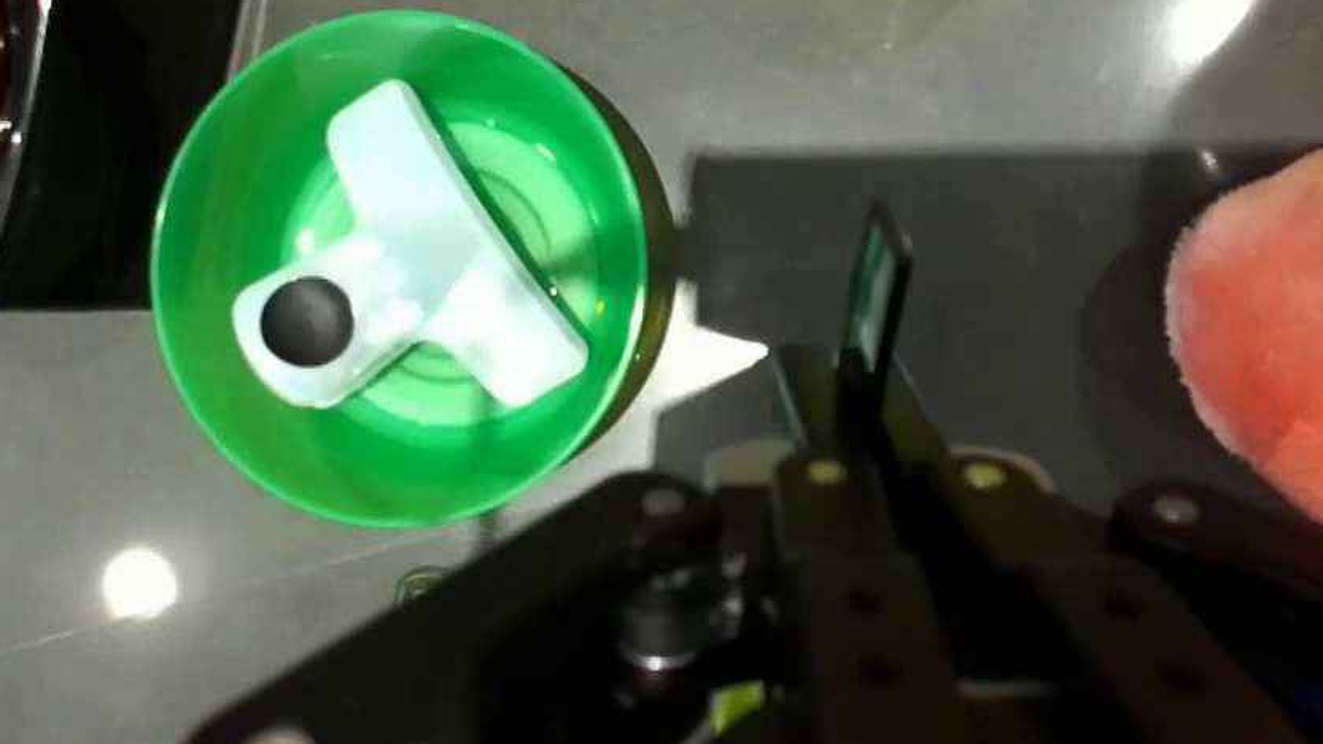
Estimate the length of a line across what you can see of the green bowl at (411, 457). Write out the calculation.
True span: about 12.0 cm
Edges: (399, 11), (399, 525)
Span in the image = 525 - 11 = 514 px
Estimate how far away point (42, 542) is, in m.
0.342
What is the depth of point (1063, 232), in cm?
29.2
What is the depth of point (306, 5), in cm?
32.7
